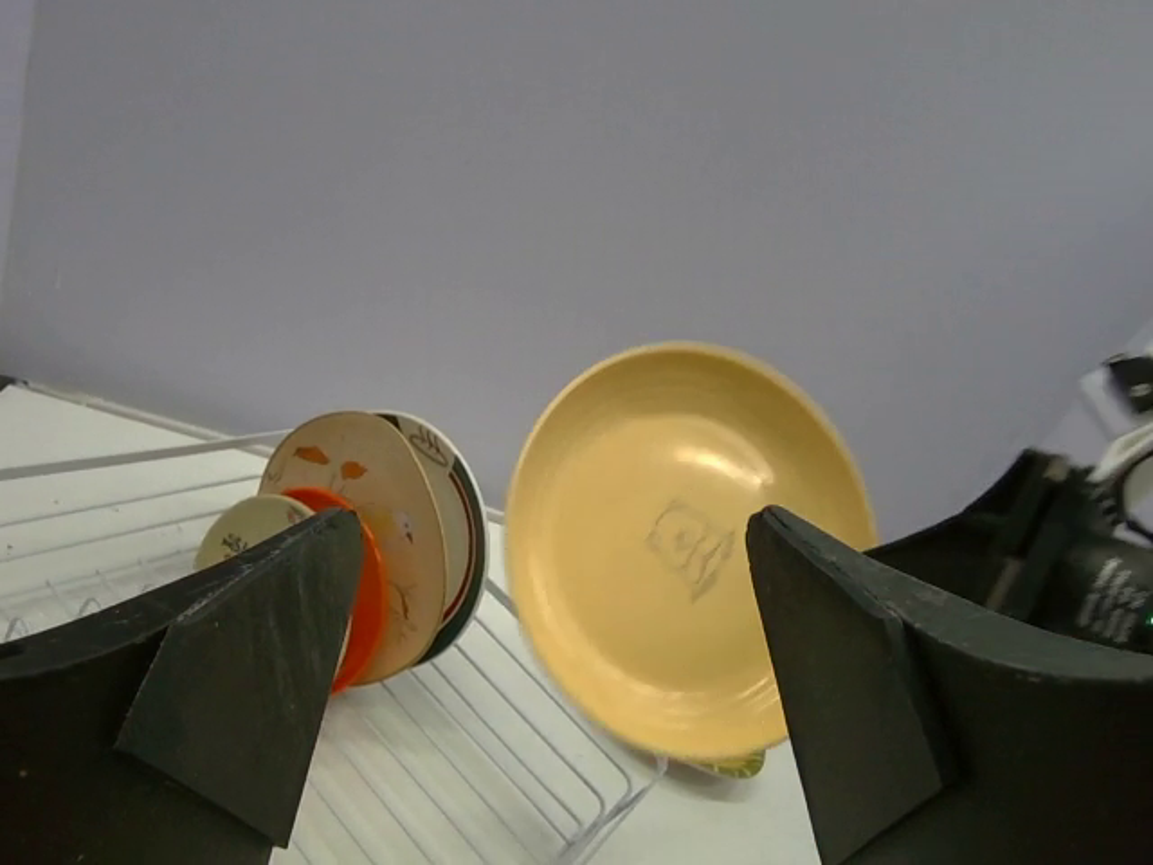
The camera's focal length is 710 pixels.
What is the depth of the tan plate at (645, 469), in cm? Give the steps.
Real size ~ 17.5 cm
Edge pixels: (596, 720), (757, 364)
Apparent size = sqrt((757 - 596)**2 + (720 - 364)**2) = 391 px
Depth = focal length * real size / apparent size = 710 * 17.5 / 391 = 31.8 cm
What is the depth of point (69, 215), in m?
0.606
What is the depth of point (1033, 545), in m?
0.291
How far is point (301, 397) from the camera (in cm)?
74.0
